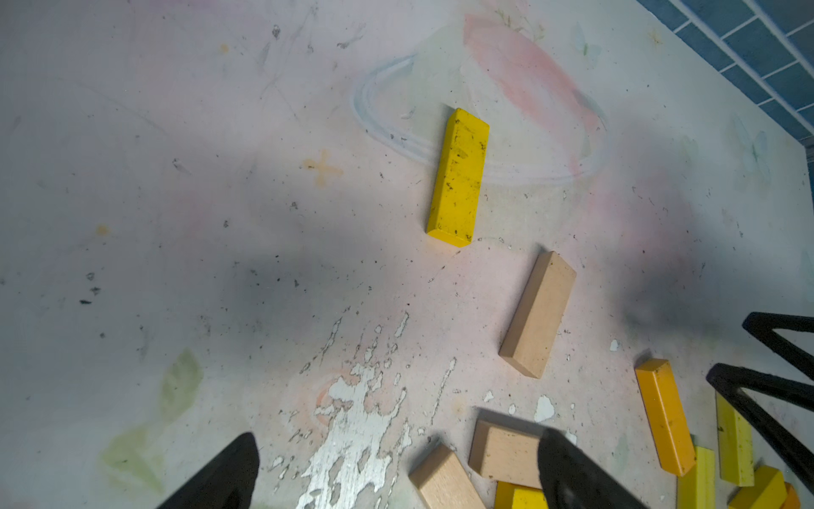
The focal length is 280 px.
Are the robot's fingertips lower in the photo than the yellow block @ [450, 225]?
Yes.

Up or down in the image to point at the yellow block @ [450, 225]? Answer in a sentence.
In the wrist camera frame, the gripper points at the yellow block @ [450, 225] by going up.

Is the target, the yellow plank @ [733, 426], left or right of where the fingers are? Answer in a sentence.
With the gripper as reference, the yellow plank @ [733, 426] sits to the right.

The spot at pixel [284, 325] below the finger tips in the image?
No.

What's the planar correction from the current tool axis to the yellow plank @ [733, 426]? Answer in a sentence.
In the end effector's frame, pointing the fingers straight at the yellow plank @ [733, 426] calls for a shift of 35.1 cm to the right and 17.9 cm down.

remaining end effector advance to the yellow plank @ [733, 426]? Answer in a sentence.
In the pointing direction, the distance still to close between the jaws and the yellow plank @ [733, 426] is 13.4 cm.

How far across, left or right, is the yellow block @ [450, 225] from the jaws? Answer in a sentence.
Seen from the wrist camera, the yellow block @ [450, 225] is offset from the fingertips by 3.6 cm to the right.

